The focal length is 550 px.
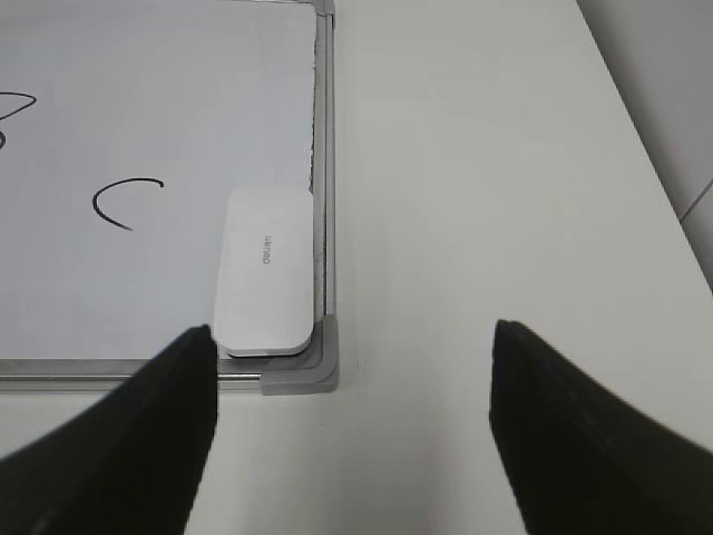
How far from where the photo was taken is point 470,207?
0.442 metres

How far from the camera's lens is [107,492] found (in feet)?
0.224

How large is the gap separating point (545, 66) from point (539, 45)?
0.037 m

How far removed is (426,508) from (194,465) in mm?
236

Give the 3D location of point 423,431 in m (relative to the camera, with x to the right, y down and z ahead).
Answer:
(0.039, 0.112, 0.331)

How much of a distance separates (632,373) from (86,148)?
444 mm

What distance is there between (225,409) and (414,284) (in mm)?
154

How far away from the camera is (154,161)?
448mm

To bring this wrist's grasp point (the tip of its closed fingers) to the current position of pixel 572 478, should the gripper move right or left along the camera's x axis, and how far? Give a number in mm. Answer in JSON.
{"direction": "right", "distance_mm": 34}

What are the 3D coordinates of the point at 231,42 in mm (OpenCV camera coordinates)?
(-128, -205, 551)

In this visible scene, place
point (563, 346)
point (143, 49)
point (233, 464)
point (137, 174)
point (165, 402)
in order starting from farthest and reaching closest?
point (143, 49)
point (137, 174)
point (563, 346)
point (233, 464)
point (165, 402)

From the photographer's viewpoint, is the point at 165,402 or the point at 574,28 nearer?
the point at 165,402

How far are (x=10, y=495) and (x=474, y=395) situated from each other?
0.313 metres

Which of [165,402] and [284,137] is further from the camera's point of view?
[284,137]

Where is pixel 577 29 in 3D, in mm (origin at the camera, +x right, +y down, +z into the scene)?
(242, -241, 610)

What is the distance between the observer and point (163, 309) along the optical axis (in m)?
0.365

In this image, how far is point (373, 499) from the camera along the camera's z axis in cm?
30.7

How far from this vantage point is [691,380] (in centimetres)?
36.0

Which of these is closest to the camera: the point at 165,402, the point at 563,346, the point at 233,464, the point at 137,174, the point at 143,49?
the point at 165,402

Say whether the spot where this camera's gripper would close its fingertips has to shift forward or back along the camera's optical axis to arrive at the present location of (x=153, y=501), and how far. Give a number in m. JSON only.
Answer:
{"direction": "back", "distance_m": 0.036}

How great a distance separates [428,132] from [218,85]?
0.199 meters

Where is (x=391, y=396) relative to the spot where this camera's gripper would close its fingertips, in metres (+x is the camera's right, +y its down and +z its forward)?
(0.022, 0.068, 0.223)

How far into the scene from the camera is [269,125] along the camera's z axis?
18.89 inches

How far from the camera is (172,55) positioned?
535mm

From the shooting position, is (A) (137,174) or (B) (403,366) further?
(A) (137,174)

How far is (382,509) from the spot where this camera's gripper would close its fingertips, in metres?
0.219

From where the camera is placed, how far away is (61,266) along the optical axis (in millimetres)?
382
